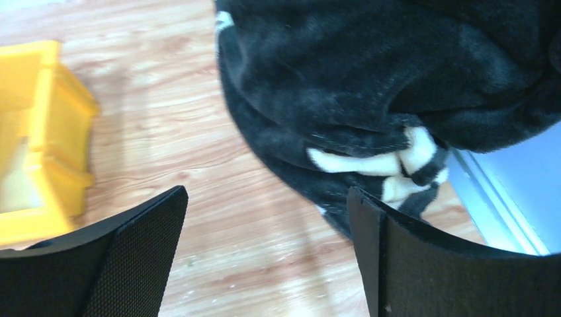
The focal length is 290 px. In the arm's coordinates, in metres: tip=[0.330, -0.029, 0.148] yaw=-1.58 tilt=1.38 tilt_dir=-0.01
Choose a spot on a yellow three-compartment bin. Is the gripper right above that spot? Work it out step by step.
Yellow three-compartment bin: at (49, 108)
Going straight down, the gripper lands at: (274, 246)
Gap right in the image ≈ -0.195 m
Gap up in the image ≈ 0.101 m
Image right, in the arm's axes = (cos(yaw), sin(yaw)) = (cos(-1.58), sin(-1.58)) = (-0.009, -1.000)
Image up, in the arm's axes = (-sin(yaw), cos(yaw)) = (1.000, -0.009)
Move = gap right × image right + gap up × image up = -0.195 × (-0.009, -1.000) + 0.101 × (1.000, -0.009) = (0.103, 0.194) m
Goal = tip + move = (0.330, -0.029) + (0.103, 0.194) = (0.433, 0.165) m
Distance to move = √(0.103² + 0.194²) = 0.220 m
Lined up (within 0.02 m)? 0.220 ≥ 0.02, so no
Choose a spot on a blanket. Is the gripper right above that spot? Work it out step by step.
Blanket: at (370, 84)
Going straight down, the gripper lands at: (274, 246)
Gap right in the image ≈ 0.065 m
Gap up in the image ≈ 0.074 m
Image right, in the arm's axes = (cos(yaw), sin(yaw)) = (cos(-1.58), sin(-1.58)) = (-0.009, -1.000)
Image up, in the arm's axes = (-sin(yaw), cos(yaw)) = (1.000, -0.009)
Move = gap right × image right + gap up × image up = 0.065 × (-0.009, -1.000) + 0.074 × (1.000, -0.009) = (0.073, -0.066) m
Goal = tip + move = (0.330, -0.029) + (0.073, -0.066) = (0.403, -0.095) m
Distance to move = √(0.073² + (-0.066)²) = 0.098 m
Lined up (within 0.02 m)? 0.098 ≥ 0.02, so no
